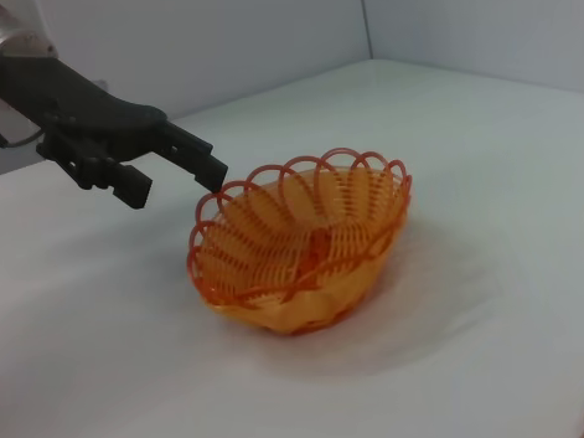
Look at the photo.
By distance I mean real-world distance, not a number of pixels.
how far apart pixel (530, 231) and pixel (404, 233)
Roughly 8.0cm.
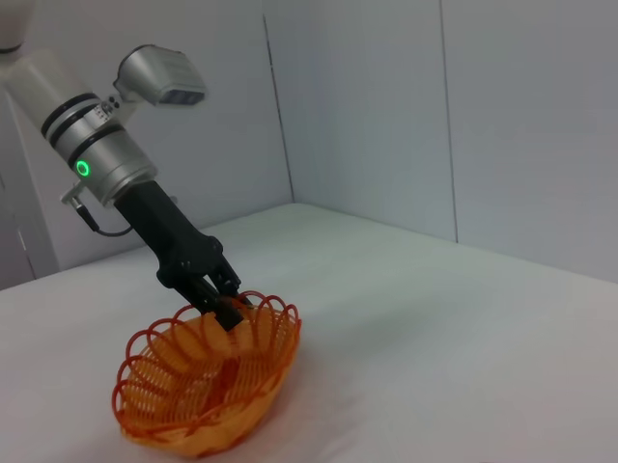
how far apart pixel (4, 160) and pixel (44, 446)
Roughly 61.4cm.
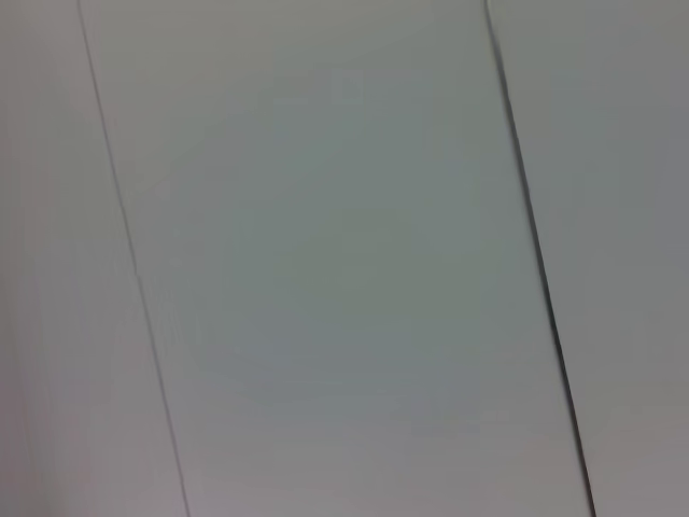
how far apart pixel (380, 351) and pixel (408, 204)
Roughly 10.8cm.
